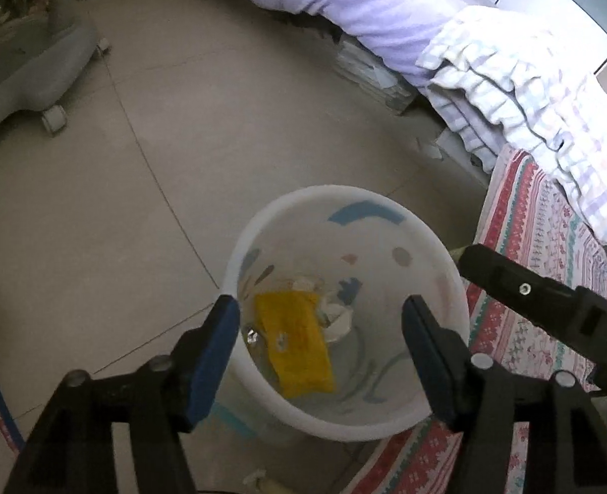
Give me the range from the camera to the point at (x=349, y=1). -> About 508 millimeters
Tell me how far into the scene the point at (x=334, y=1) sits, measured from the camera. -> About 534 millimeters
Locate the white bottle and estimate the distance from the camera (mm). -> White bottle not found
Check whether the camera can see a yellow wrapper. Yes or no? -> Yes
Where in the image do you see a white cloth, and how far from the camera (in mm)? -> (x=335, y=315), 330 millimeters
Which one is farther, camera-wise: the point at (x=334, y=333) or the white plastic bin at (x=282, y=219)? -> The point at (x=334, y=333)
